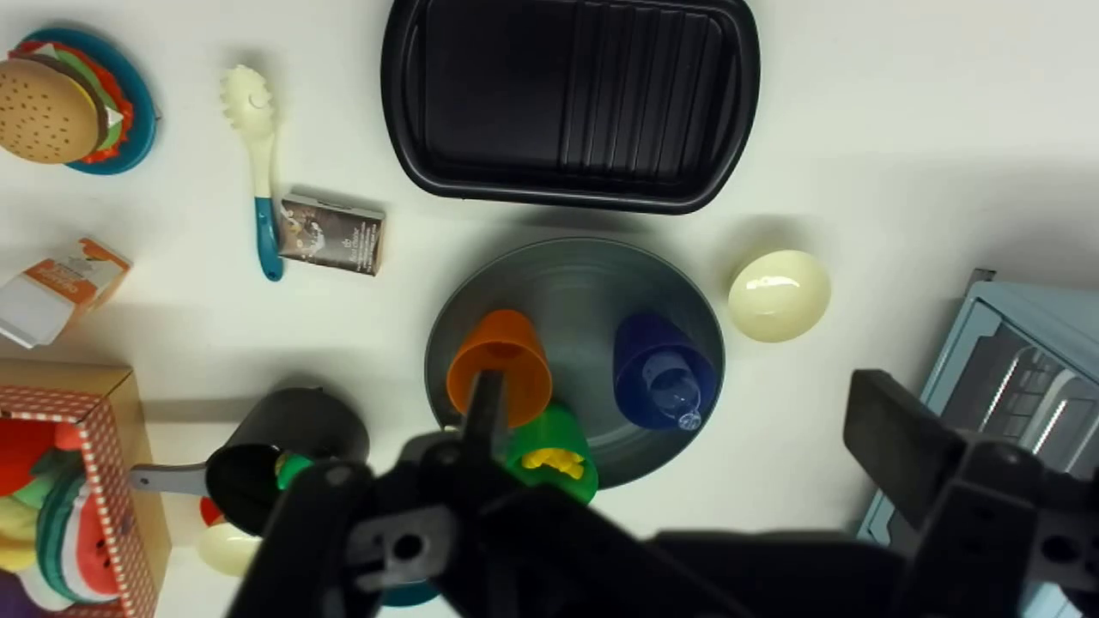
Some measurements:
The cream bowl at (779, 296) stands 2.9 centimetres high.
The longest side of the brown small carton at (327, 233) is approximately 7.5 centimetres.
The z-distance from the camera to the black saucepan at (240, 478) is 53.8 centimetres.
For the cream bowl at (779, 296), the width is 8.0 centimetres.
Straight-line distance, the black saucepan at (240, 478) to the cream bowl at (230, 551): 12.4 centimetres.
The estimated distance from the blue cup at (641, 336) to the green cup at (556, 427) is 10.8 centimetres.
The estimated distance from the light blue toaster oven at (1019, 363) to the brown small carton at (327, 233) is 52.9 centimetres.
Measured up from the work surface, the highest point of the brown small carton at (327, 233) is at 1.9 centimetres.
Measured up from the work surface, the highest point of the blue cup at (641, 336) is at 9.2 centimetres.
